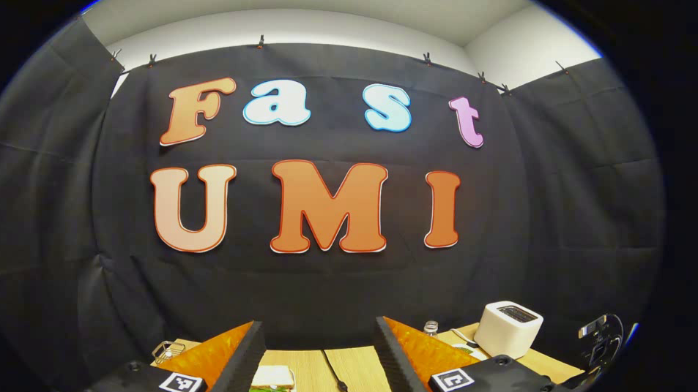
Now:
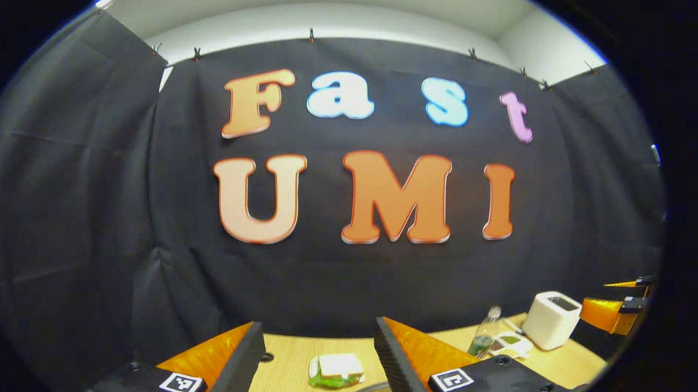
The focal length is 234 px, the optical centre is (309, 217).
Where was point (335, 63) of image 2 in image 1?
[278, 70]
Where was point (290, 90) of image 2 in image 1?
[229, 98]
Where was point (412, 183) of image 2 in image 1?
[344, 192]
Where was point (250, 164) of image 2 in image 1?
[183, 173]
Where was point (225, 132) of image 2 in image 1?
[162, 141]
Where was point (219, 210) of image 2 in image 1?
[154, 219]
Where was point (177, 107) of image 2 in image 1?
[125, 115]
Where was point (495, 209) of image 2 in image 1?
[438, 217]
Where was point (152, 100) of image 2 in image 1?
[103, 107]
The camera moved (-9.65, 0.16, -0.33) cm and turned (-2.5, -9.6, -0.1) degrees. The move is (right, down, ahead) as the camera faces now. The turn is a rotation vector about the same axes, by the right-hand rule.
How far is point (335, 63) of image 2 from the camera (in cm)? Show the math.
Match in image 1: (278, 70)
Lens distortion: too large to triangulate
Depth by eye ≈ 72.0 cm
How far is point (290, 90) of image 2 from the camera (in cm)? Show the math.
Match in image 1: (229, 98)
Lens distortion: too large to triangulate
Depth by eye ≈ 71.9 cm
